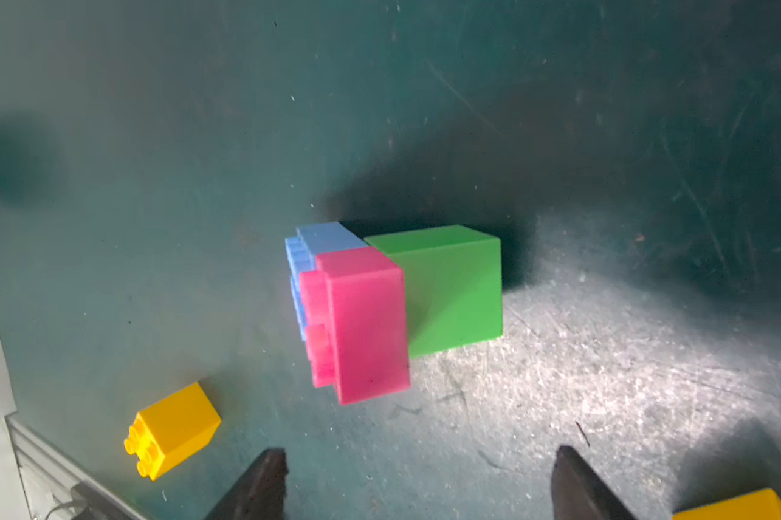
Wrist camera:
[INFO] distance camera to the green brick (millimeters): 128
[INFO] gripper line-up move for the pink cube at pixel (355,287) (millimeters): 14 to the left, then 30 up
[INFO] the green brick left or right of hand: right
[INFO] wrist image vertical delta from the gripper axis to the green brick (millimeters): 26 up
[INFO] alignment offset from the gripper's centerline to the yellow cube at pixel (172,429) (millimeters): 152 to the left, then 130 down
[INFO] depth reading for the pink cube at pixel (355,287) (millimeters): 106
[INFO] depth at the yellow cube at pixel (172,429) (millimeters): 263
